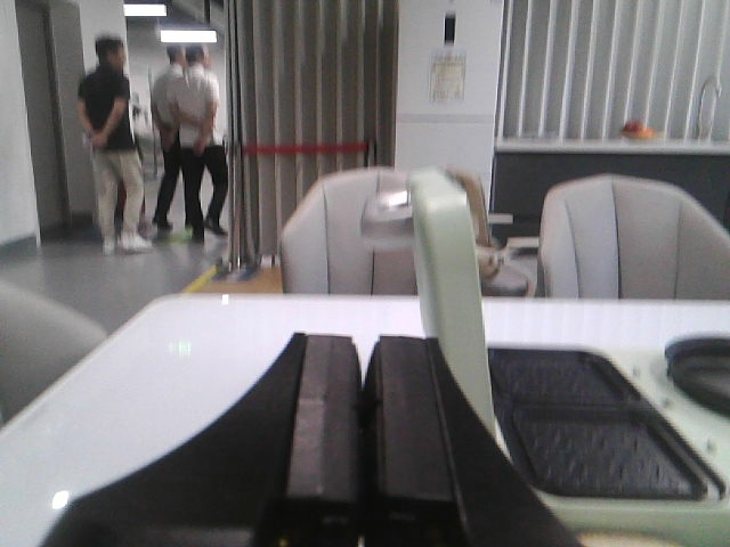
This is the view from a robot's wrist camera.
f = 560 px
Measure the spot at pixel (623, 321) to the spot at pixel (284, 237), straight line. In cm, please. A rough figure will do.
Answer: I'd say 86 centimetres.
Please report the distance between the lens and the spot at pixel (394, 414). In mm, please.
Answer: I'd say 88 millimetres.
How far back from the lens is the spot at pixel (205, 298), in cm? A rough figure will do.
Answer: It's roughly 93 centimetres from the lens.
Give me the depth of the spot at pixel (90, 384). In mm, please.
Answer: Its depth is about 640 millimetres.
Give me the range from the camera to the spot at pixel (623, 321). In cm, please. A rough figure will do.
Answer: Around 86 centimetres.
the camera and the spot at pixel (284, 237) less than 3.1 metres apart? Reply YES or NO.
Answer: YES
